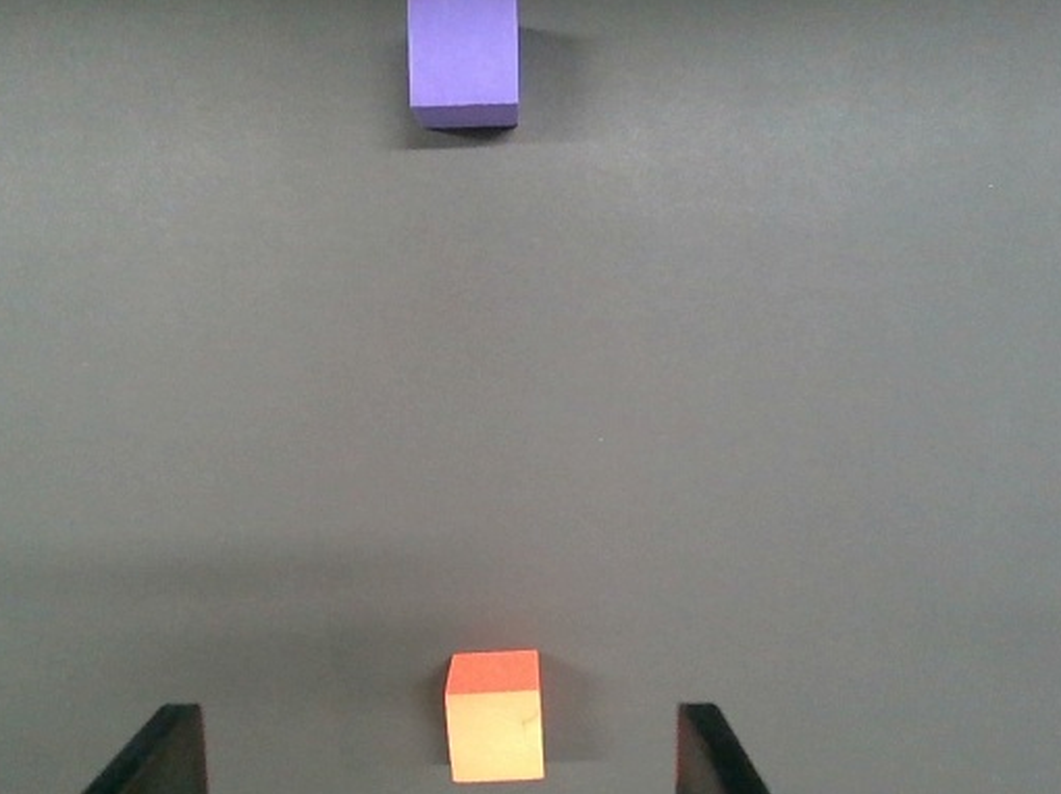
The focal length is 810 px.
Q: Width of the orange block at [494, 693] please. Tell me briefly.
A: Around 58 mm across.
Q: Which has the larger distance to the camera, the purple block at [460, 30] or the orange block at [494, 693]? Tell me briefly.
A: The more distant is the orange block.
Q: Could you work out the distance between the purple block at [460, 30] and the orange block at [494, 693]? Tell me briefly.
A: Roughly 391 mm in a straight line.
